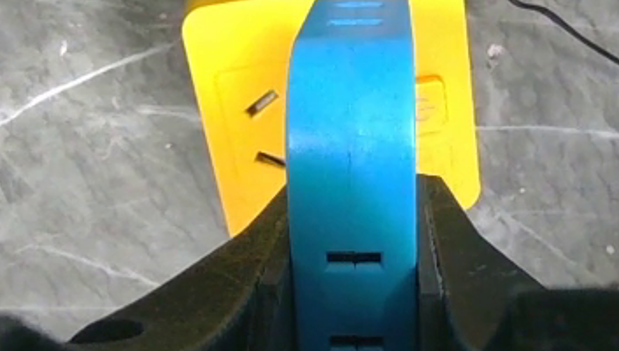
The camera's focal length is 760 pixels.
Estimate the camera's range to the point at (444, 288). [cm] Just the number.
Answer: 8.8
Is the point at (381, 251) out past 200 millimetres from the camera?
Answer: no
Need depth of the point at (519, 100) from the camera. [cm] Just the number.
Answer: 26.5
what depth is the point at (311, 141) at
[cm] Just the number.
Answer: 9.4
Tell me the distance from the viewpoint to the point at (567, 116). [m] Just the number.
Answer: 0.269
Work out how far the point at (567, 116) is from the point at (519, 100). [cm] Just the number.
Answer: 2.0
